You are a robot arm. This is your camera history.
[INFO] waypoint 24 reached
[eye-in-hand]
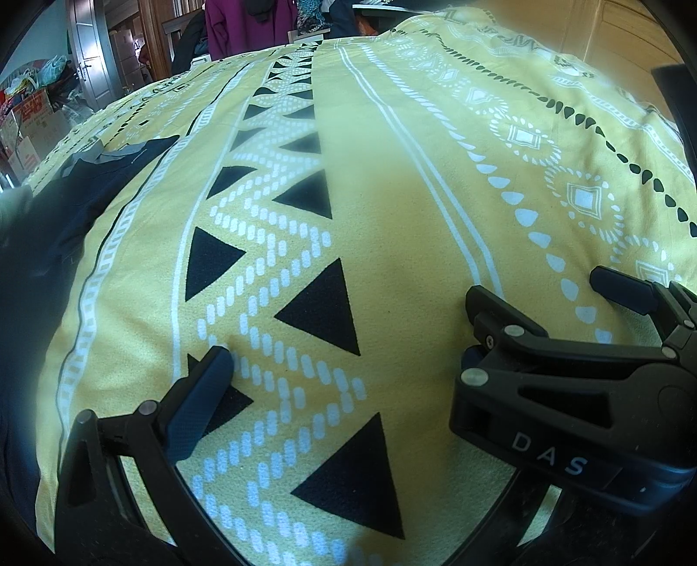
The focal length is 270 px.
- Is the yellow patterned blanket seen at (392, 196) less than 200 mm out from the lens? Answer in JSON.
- {"estimate": true}
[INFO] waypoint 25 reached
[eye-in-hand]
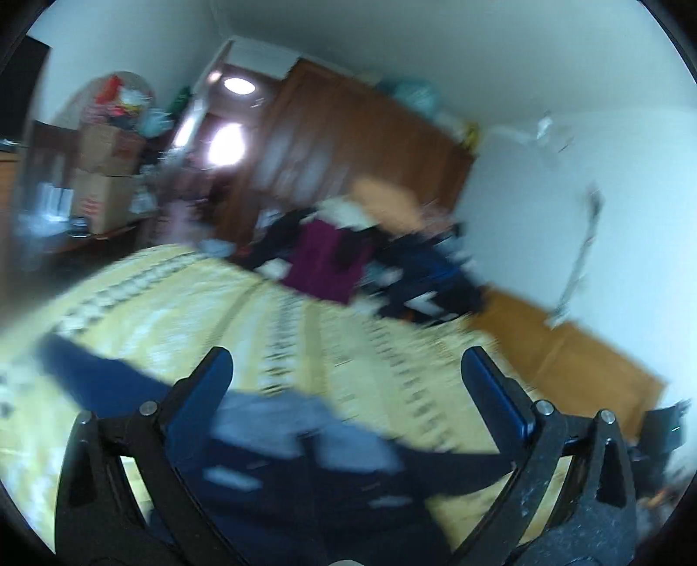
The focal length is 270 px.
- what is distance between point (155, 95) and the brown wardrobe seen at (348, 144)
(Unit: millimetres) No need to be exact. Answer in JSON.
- {"estimate_mm": 1525}
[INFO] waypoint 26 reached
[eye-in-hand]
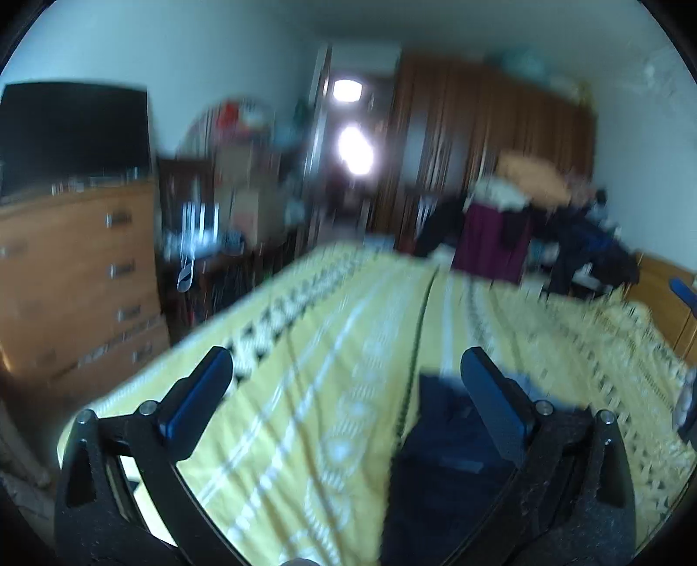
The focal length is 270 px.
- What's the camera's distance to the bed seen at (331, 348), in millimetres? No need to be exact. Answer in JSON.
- {"estimate_mm": 559}
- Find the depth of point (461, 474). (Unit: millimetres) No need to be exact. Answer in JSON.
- {"estimate_mm": 290}
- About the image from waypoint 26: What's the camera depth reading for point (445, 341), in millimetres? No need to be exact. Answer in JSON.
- {"estimate_mm": 653}
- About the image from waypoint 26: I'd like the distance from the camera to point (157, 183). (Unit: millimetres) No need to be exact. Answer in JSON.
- {"estimate_mm": 1074}
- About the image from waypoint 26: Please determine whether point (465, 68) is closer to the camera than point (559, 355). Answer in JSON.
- {"estimate": false}
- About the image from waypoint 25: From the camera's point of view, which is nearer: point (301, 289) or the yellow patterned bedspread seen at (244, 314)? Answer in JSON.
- {"estimate": "yellow patterned bedspread seen at (244, 314)"}
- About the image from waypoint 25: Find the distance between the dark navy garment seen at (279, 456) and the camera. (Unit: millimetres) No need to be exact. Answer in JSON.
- {"estimate_mm": 385}
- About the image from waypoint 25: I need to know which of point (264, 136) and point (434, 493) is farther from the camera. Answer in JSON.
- {"estimate": "point (264, 136)"}
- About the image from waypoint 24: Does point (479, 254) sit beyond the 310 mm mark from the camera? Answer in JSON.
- {"estimate": false}
